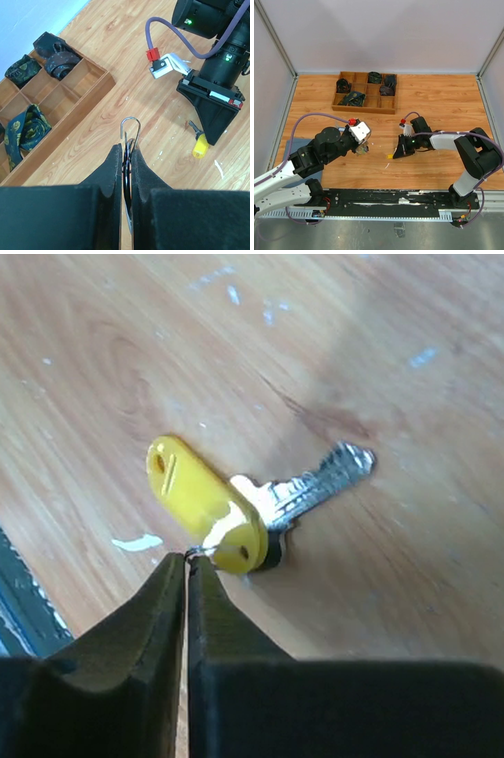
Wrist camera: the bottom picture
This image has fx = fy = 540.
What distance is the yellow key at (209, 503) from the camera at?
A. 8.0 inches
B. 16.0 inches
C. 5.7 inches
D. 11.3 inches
C
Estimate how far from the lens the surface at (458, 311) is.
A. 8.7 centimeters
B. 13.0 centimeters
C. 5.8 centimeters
A
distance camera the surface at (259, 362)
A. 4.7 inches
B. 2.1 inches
A
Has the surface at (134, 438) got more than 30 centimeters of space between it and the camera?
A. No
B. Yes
A
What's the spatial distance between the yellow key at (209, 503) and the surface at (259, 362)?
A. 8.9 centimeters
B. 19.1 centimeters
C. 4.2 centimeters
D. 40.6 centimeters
C
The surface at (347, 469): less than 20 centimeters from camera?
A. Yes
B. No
A
